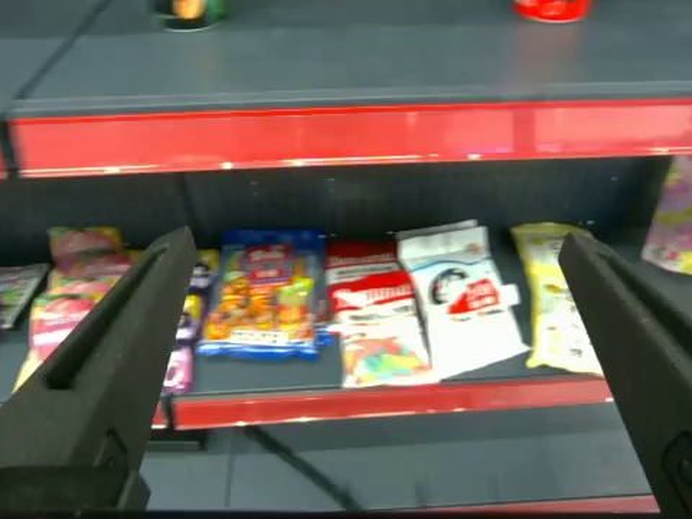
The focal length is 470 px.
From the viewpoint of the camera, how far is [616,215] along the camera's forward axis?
2.735 ft

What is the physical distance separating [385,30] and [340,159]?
6.53 inches

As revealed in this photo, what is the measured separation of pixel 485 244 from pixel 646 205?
311 millimetres

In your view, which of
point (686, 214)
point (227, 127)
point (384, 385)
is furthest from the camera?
point (686, 214)

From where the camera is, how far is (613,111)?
342 millimetres

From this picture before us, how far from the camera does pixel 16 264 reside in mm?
814

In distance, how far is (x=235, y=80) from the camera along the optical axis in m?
0.360

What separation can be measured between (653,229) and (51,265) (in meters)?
0.998

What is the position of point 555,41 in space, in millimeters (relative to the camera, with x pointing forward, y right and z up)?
(413, 182, 190)

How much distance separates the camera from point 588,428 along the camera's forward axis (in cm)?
99.1

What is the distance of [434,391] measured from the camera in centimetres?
63.7

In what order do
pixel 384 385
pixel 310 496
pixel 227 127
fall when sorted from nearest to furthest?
pixel 227 127 < pixel 384 385 < pixel 310 496

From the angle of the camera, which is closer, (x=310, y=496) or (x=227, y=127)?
(x=227, y=127)

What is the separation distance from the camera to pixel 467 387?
0.638m

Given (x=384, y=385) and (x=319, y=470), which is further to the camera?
(x=319, y=470)

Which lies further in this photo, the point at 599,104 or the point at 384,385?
the point at 384,385

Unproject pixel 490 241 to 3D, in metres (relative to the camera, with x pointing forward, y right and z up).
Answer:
(0.820, 0.251, 0.031)

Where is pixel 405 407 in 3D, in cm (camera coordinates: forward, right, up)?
(64.4, 8.2, -20.2)

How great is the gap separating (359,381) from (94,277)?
445 mm

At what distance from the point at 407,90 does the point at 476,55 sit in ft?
0.295

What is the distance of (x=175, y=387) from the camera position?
0.620 m

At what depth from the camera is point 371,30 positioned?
43.0 centimetres

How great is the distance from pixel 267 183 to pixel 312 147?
0.420 metres
